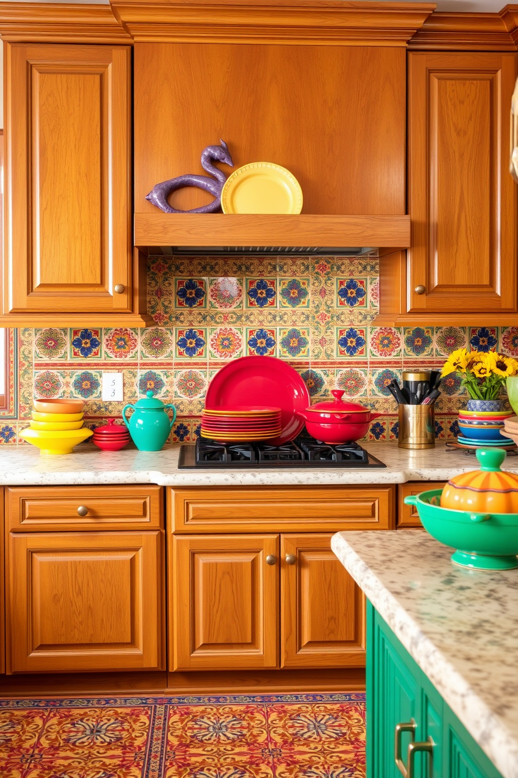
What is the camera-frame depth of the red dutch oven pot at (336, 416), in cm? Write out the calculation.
Opposite edges: (299, 412), (383, 414)
True size across the view ≈ 32.9 cm
Size in pixels = √((383 - 299)² + (414 - 412)²) = 84 px
Focal length ≈ 750 px
Distance = focal length × true size / size in pixels = 750 × 32.9 / 84 = 293.8 cm
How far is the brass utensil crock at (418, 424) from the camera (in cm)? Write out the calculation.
Opposite edges: (416, 404), (416, 449)
True size across the view ≈ 18.8 cm
Size in pixels = 449 - 404 = 45 px
Distance = focal length × true size / size in pixels = 750 × 18.8 / 45 = 313.3 cm
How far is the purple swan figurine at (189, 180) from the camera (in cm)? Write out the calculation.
Opposite edges: (147, 200), (225, 142)
True size across the view ≈ 37.0 cm
Size in pixels = √((225 - 147)² + (200 - 142)²) = 97 px
Distance = focal length × true size / size in pixels = 750 × 37.0 / 97 = 286.1 cm
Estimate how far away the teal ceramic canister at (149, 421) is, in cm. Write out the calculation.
Opposite edges: (149, 390), (149, 451)
True size across the view ≈ 24.8 cm
Size in pixels = 451 - 390 = 61 px
Distance = focal length × true size / size in pixels = 750 × 24.8 / 61 = 304.9 cm
